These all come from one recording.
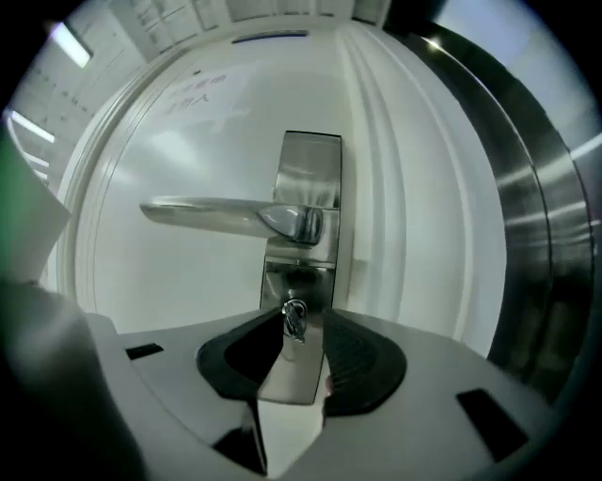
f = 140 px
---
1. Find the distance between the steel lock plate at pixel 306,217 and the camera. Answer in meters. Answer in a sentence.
From the viewpoint of this photo, the steel lock plate at pixel 306,217 is 0.076 meters away.
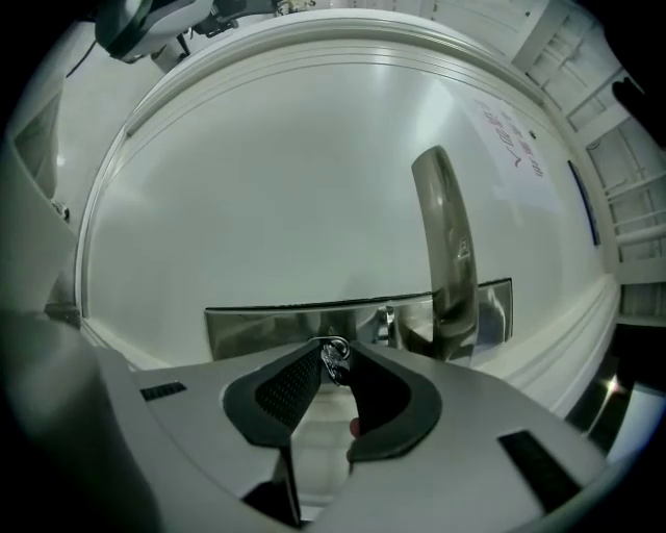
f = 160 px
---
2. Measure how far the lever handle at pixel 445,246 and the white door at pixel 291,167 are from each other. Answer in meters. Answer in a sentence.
Between the lever handle at pixel 445,246 and the white door at pixel 291,167, the distance is 0.163 meters.
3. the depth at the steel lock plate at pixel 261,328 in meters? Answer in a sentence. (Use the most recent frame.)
The steel lock plate at pixel 261,328 appears at a camera distance of 0.127 meters.
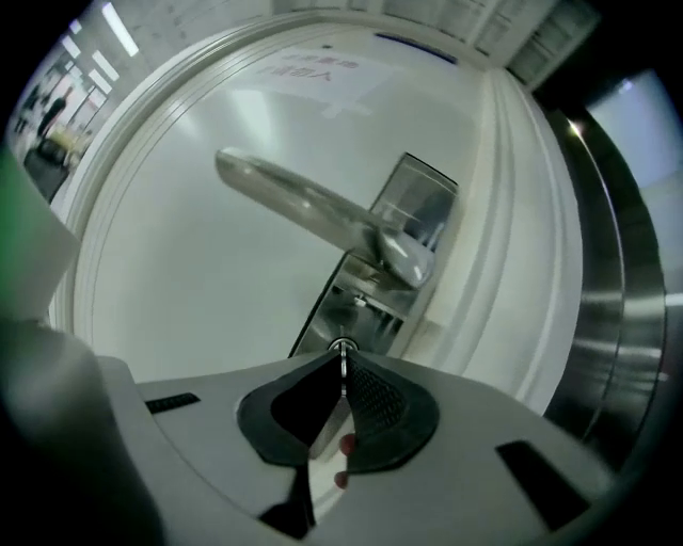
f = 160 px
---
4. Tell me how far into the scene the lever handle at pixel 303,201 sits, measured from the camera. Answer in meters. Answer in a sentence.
The camera is separated from the lever handle at pixel 303,201 by 0.067 meters.
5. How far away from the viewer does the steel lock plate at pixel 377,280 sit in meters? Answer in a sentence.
From where the picture was taken, the steel lock plate at pixel 377,280 is about 0.121 meters away.
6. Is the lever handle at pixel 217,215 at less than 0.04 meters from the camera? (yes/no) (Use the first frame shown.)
no
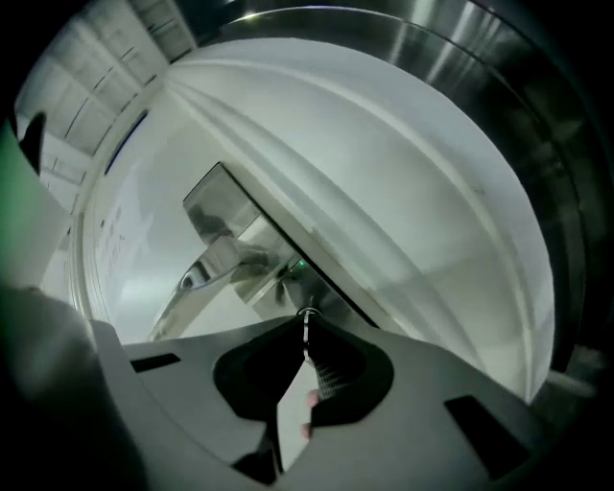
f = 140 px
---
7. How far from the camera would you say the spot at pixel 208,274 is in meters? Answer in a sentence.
Looking through the camera, the spot at pixel 208,274 is about 0.070 meters away.
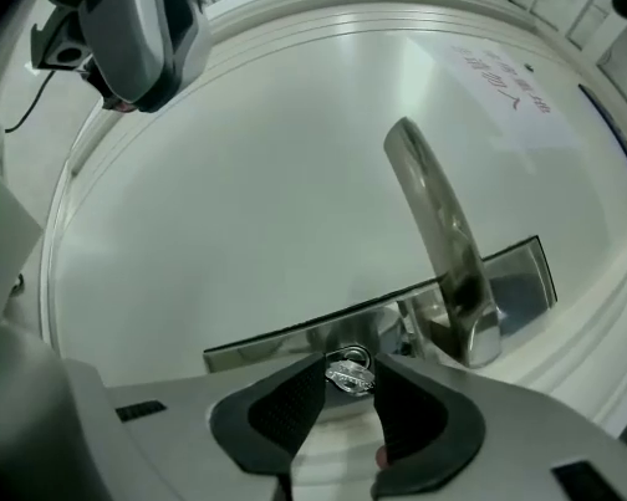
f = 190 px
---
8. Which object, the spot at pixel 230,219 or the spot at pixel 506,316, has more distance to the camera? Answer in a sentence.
Of the spot at pixel 230,219 and the spot at pixel 506,316, the one farther from the camera is the spot at pixel 230,219.
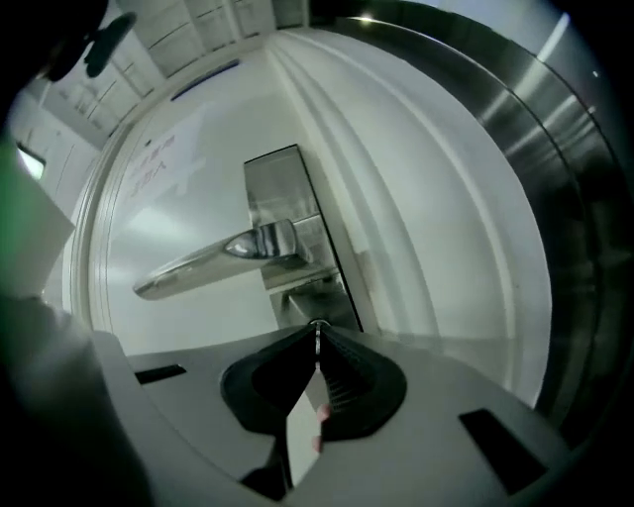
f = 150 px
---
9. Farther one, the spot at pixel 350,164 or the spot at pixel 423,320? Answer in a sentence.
Depth comparison of the spot at pixel 350,164 and the spot at pixel 423,320: the farther is the spot at pixel 350,164.
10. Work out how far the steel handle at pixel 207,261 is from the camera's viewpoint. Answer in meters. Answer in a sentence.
The distance between the lens and the steel handle at pixel 207,261 is 0.071 meters.
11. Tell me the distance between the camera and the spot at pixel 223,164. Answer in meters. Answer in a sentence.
In camera coordinates, the spot at pixel 223,164 has a depth of 0.165 meters.
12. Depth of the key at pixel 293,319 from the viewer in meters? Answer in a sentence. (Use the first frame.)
From where the picture was taken, the key at pixel 293,319 is about 0.119 meters away.
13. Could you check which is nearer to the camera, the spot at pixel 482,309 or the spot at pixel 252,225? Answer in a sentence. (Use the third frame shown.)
Of the spot at pixel 252,225 and the spot at pixel 482,309, the one nearer the lens is the spot at pixel 482,309.
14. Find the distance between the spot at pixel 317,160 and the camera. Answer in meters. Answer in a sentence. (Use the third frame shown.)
The camera is separated from the spot at pixel 317,160 by 0.145 meters.
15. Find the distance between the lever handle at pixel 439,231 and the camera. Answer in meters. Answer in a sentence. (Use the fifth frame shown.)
From where the picture was taken, the lever handle at pixel 439,231 is about 0.072 meters away.
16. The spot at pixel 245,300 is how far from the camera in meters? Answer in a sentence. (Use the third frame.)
From where the picture was taken, the spot at pixel 245,300 is about 0.129 meters away.
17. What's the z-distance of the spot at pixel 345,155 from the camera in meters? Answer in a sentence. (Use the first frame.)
Relative to the camera, the spot at pixel 345,155 sits at a depth of 0.147 meters.
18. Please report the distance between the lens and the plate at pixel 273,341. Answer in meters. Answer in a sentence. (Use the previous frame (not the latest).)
The range from the camera to the plate at pixel 273,341 is 0.142 meters.
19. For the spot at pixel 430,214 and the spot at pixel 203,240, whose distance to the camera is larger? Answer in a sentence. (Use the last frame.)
Of the two, the spot at pixel 430,214 and the spot at pixel 203,240, the farther is the spot at pixel 203,240.
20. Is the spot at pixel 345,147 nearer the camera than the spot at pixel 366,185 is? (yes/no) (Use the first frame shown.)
no
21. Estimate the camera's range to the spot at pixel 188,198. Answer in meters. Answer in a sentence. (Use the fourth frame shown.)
The image puts the spot at pixel 188,198 at a depth of 0.146 meters.
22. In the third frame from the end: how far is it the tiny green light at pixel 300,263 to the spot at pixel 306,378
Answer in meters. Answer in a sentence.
In the real scene, the tiny green light at pixel 300,263 and the spot at pixel 306,378 are separated by 0.127 meters, point to point.
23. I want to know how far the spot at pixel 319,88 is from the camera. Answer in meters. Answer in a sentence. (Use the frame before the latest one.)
Looking through the camera, the spot at pixel 319,88 is about 0.197 meters away.
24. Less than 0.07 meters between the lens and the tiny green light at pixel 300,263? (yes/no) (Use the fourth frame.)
no
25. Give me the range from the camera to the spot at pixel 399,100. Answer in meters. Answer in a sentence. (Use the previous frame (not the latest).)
The range from the camera to the spot at pixel 399,100 is 0.168 meters.
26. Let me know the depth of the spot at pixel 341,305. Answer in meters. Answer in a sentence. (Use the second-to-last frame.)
The camera depth at the spot at pixel 341,305 is 0.141 meters.
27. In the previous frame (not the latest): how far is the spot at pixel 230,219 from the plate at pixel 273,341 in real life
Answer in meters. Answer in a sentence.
In the real scene, the plate at pixel 273,341 and the spot at pixel 230,219 are separated by 0.121 meters, point to point.
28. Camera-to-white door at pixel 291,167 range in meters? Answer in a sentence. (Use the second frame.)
The distance from the camera to the white door at pixel 291,167 is 0.151 meters.
